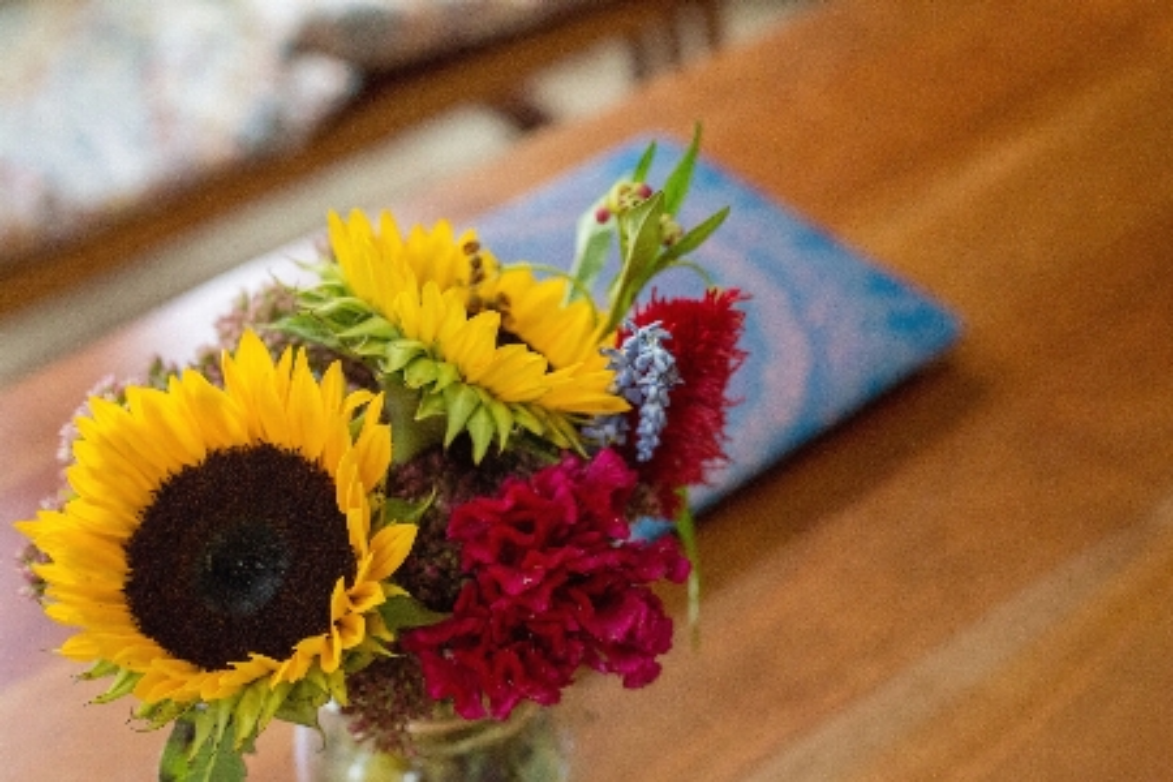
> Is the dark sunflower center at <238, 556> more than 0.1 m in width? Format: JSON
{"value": false}
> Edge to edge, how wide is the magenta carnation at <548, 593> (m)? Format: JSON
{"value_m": 0.075}
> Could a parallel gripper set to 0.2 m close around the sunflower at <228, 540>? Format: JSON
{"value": true}
